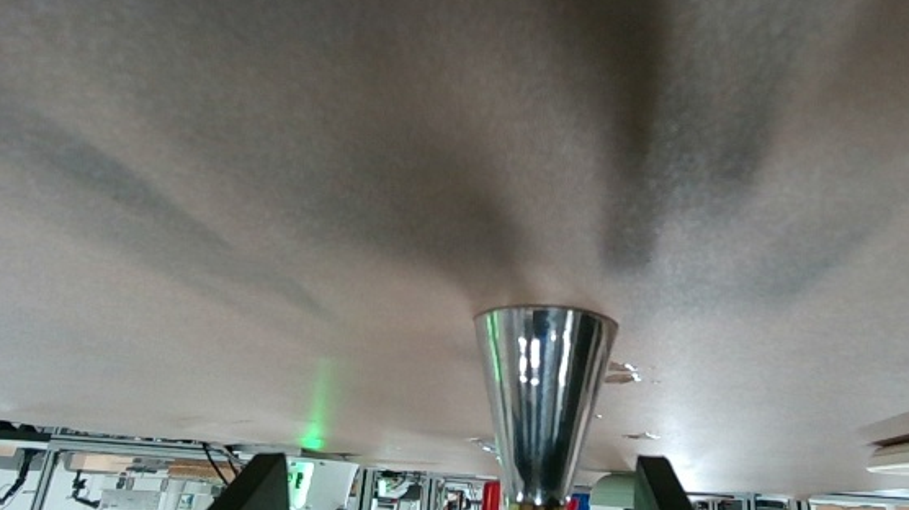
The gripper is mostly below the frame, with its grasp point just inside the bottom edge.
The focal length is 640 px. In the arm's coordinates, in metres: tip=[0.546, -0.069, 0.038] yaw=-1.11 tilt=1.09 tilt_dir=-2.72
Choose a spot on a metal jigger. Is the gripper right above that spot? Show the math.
Metal jigger: pixel (545, 352)
Spot straight below the gripper: (470, 348)
Gap right in the image ≈ 0.021 m
Gap up in the image ≈ 0.014 m
Image right, in the arm's axes = (cos(yaw), sin(yaw)) = (cos(-1.11), sin(-1.11)) = (0.445, -0.896)
Image up, in the arm's axes = (-sin(yaw), cos(yaw)) = (0.896, 0.445)
Move = gap right * image right + gap up * image up = 0.021 * (0.445, -0.896) + 0.014 * (0.896, 0.445) = (0.022, -0.013) m
New position = tip + move = (0.546, -0.069) + (0.022, -0.013) = (0.568, -0.082) m
Length of the move = sqrt(0.022^2 + (-0.013)^2) = 0.026 m
Lined up (within 0.02 m)? 0.026 >= 0.02, so no
